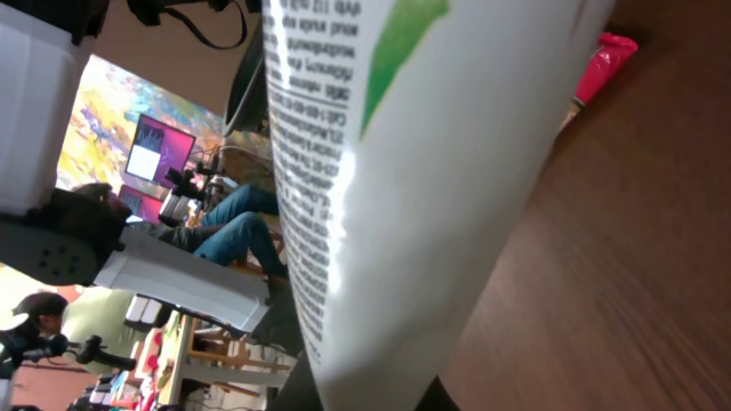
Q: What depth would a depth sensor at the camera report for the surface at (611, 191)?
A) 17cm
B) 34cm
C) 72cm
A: B
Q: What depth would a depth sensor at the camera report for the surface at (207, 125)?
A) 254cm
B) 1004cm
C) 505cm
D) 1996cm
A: A
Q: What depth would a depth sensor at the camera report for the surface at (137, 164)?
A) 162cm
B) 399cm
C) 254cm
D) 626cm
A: C
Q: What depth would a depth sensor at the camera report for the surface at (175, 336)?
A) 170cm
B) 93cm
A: A
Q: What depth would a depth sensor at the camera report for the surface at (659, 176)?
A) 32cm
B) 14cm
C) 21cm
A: A
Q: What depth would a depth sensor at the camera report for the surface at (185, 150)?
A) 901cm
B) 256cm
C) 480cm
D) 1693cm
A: B
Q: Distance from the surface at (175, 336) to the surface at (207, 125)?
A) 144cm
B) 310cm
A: A
